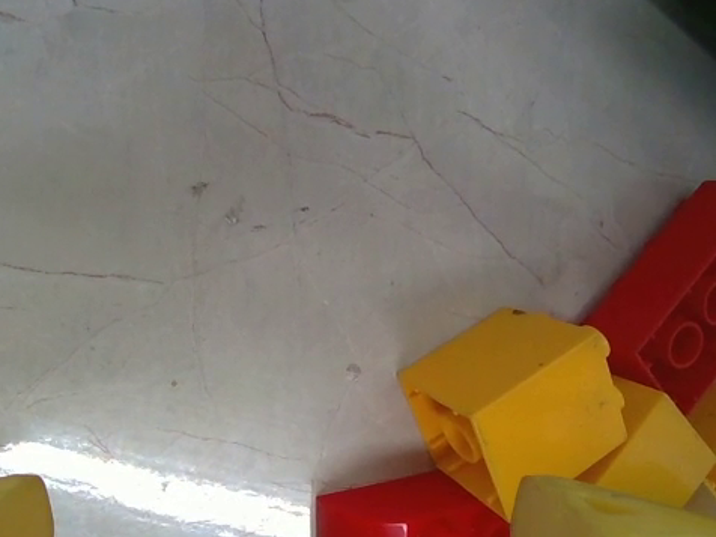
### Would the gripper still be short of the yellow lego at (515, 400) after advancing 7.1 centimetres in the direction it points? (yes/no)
no

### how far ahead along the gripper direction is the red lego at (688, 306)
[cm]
7.4

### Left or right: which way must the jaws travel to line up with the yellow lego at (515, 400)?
right

